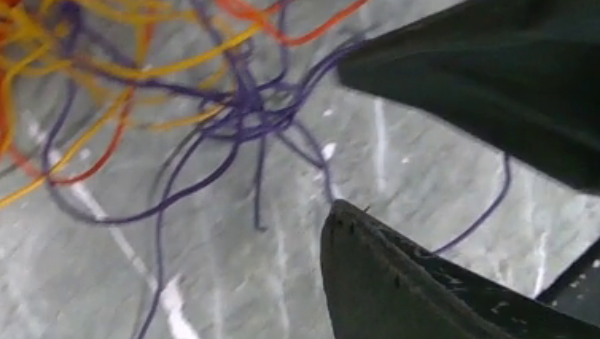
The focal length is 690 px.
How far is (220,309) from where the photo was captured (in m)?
0.27

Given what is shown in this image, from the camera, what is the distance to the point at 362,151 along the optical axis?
0.937ft

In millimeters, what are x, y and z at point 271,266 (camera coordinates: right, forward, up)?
(-12, 276, -38)

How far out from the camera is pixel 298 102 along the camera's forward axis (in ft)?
0.87

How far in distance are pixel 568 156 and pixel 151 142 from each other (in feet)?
0.42

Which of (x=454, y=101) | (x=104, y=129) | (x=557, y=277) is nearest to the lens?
(x=454, y=101)

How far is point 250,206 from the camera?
10.43 inches

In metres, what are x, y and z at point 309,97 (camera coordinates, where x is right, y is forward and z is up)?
(0.003, 0.267, 0.027)

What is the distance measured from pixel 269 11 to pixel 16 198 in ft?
0.37

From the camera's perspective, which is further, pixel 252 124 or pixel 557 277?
pixel 557 277

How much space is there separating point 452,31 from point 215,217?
118mm

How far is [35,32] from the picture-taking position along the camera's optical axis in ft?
0.68

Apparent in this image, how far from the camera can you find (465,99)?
201 millimetres

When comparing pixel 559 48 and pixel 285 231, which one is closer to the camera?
pixel 559 48

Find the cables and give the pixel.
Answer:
(27, 15)

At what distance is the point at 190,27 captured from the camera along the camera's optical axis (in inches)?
9.26

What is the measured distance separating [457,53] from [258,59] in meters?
0.09

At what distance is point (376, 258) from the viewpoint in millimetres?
118
